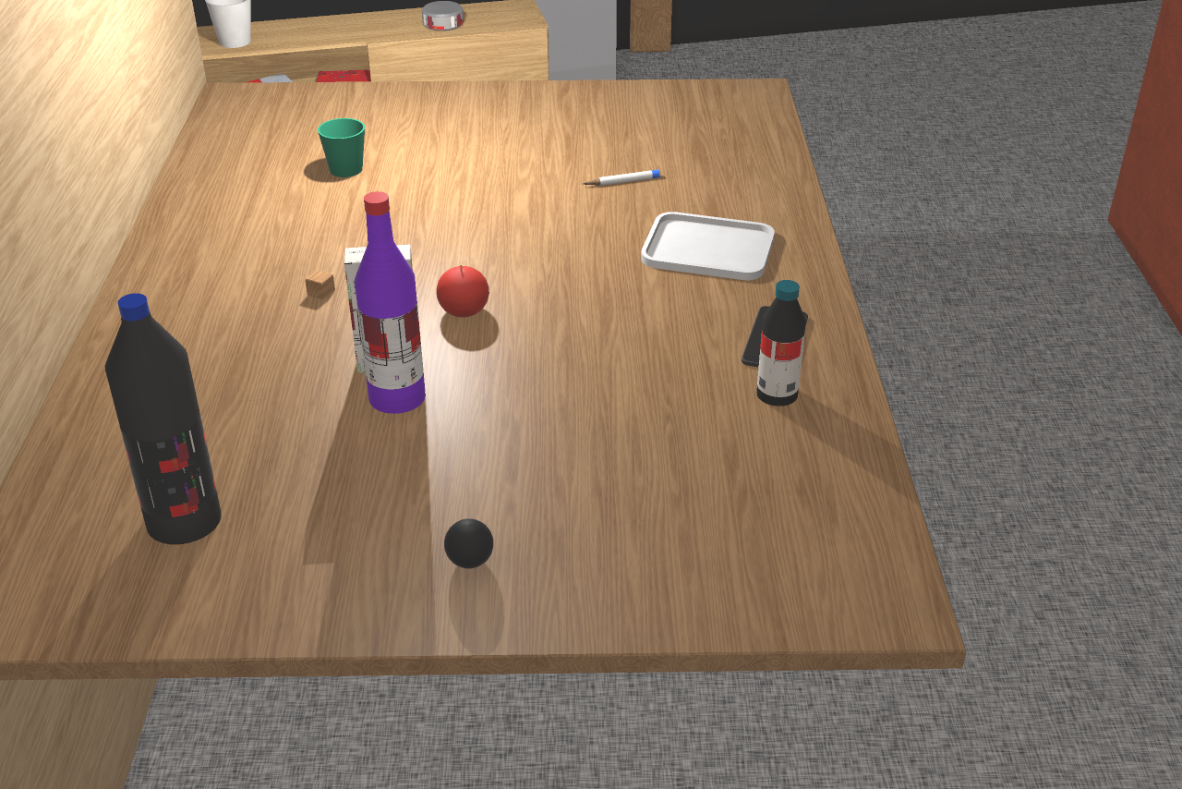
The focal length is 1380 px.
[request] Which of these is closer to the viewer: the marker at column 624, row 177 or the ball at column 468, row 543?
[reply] The ball, by the look of it.
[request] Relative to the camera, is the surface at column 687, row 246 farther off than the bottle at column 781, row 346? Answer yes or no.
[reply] Yes.
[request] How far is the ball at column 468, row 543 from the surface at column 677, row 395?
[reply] Close to 1.4 ft.
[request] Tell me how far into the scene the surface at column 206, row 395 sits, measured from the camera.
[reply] 6.1 ft or so.
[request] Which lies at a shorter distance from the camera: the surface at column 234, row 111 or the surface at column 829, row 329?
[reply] The surface at column 829, row 329, by the look of it.
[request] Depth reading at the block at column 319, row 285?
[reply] 6.7 ft.
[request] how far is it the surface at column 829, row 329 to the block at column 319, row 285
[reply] Straight line: 2.4 ft.
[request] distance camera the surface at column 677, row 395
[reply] Somewhere near 6.1 ft.
